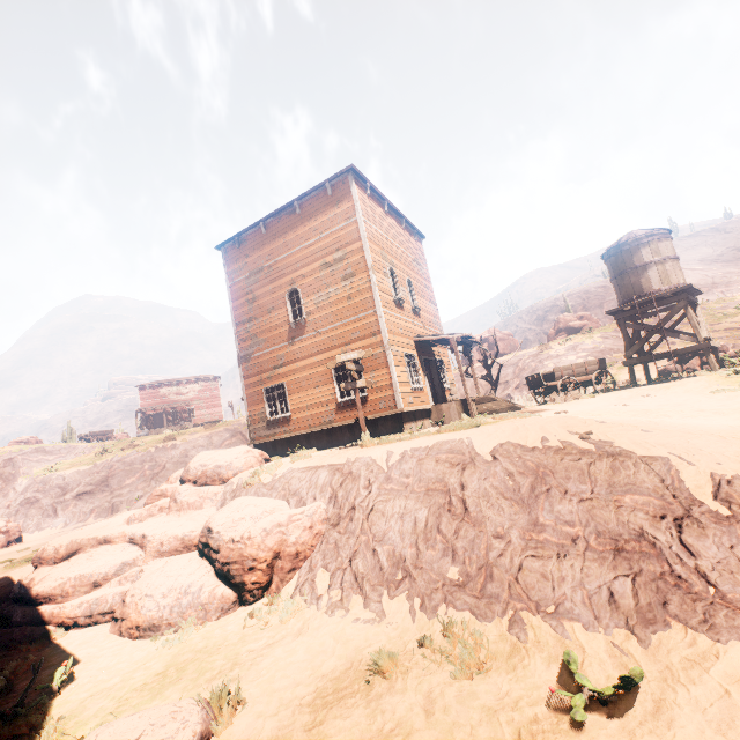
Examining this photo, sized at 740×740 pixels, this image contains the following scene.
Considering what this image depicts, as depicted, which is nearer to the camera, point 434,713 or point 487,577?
point 434,713

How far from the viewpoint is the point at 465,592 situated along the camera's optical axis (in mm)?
5262

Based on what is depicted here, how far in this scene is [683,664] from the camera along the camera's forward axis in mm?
3572

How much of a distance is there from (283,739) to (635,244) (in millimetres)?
19182

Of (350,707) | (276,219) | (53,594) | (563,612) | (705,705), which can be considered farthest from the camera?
(276,219)

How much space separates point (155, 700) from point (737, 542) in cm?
743

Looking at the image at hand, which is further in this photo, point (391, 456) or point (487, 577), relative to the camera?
point (391, 456)

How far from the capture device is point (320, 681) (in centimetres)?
456

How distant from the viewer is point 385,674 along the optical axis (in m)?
4.45

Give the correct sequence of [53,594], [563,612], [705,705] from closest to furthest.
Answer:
[705,705], [563,612], [53,594]

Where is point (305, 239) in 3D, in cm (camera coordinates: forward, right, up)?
(1645, -285, 578)

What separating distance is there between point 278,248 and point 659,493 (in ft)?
54.0

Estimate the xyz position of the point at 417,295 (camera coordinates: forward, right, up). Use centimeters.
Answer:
(1914, 248, 386)

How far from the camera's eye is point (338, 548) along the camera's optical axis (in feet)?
23.6

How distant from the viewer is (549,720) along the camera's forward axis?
3.38 meters

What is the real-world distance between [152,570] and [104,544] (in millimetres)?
2117

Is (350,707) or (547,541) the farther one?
(547,541)

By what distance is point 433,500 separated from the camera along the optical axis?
6801 mm

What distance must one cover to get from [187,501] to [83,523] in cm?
2613

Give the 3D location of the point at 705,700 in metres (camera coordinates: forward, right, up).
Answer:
(3.23, 2.93, -2.88)

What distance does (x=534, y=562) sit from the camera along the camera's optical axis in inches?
201

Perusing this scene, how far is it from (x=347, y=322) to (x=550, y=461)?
413 inches

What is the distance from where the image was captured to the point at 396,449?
8.54m
